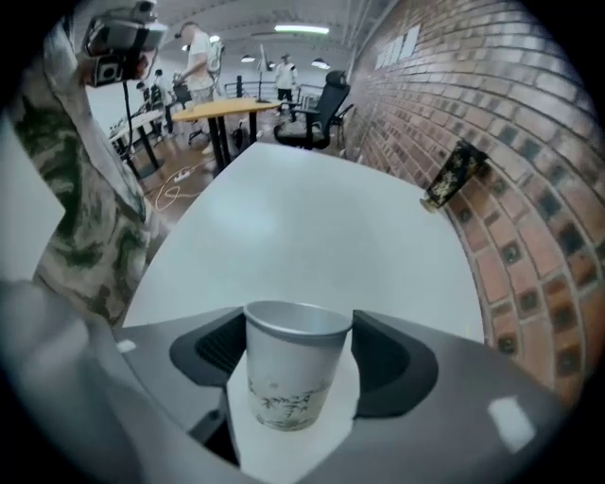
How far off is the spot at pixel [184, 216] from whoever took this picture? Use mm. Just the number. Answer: 194
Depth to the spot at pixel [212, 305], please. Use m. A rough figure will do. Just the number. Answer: 0.13
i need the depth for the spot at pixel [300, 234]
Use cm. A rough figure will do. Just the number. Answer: 20
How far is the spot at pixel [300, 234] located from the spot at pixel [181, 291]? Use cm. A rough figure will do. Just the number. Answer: 17
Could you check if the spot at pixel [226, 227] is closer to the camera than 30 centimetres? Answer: yes
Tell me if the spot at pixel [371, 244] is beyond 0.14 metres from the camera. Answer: yes
